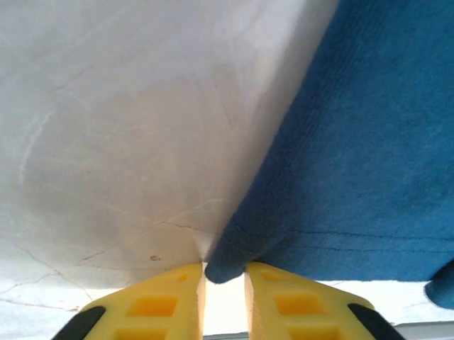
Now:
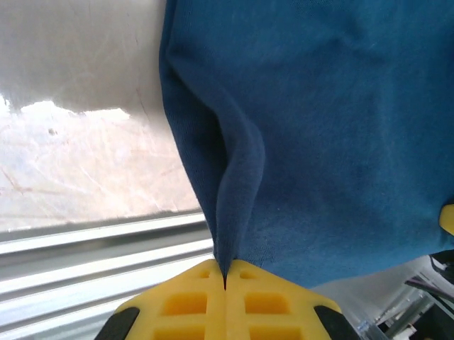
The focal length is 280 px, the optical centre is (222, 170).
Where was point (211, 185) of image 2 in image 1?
moved
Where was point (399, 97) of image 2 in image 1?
out of view
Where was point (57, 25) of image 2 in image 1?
[198, 142]
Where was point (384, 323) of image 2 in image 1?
out of view
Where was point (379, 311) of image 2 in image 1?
out of view
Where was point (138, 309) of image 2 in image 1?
on the gripper
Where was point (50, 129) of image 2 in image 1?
[151, 255]
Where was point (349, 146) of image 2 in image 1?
out of view
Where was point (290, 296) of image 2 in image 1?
on the gripper
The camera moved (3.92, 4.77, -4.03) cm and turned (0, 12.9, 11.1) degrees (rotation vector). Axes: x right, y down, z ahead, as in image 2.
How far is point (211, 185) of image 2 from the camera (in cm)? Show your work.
Match in image 1: it moved, so can't triangulate
Depth ≈ 11.8 cm
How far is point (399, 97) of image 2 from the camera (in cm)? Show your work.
Match in image 1: out of view, so can't triangulate
Depth ≈ 17.8 cm
